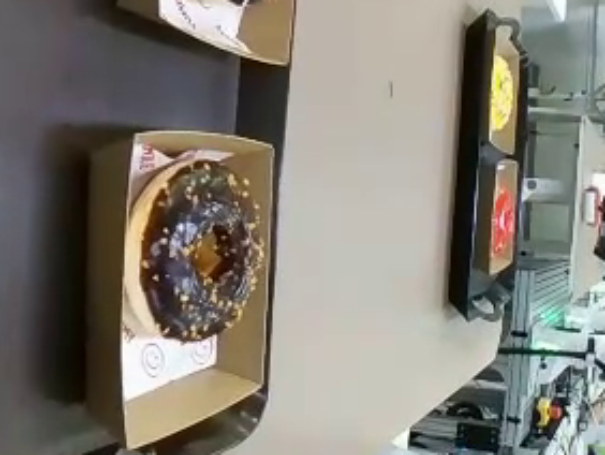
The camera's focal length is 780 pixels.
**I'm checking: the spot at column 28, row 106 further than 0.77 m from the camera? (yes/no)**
No.

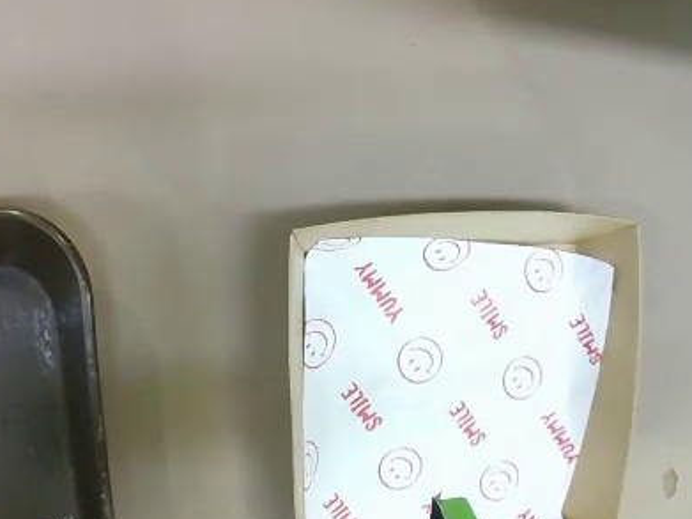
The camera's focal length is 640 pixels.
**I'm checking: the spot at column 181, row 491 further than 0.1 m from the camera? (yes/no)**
Yes.

